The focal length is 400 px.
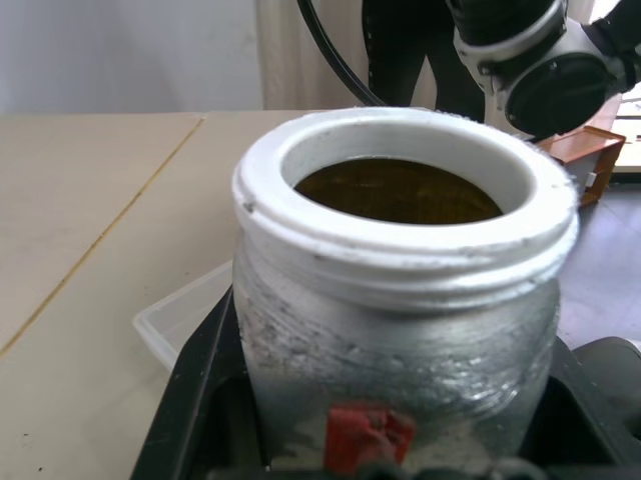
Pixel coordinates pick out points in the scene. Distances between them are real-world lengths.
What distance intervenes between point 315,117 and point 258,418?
0.162 feet

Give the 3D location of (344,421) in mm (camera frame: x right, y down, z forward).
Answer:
(4, 28, 61)

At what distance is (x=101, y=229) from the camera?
0.393m

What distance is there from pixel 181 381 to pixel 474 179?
56mm

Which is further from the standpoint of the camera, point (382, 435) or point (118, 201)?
point (118, 201)

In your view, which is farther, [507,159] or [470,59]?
[470,59]

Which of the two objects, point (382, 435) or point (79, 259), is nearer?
point (382, 435)

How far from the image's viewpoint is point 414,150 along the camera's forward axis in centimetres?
6.6

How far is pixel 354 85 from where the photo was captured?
0.247 m

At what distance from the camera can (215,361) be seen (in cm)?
6.2

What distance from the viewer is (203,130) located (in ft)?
2.053

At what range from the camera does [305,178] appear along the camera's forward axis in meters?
0.065

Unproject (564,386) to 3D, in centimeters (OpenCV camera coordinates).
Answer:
(4.0, 2.4, 6.4)

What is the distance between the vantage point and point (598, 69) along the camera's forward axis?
236mm

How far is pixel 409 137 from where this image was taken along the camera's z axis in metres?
0.064

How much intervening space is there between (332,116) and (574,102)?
0.256 meters

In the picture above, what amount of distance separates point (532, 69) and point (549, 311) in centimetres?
23.5

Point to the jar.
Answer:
(400, 329)
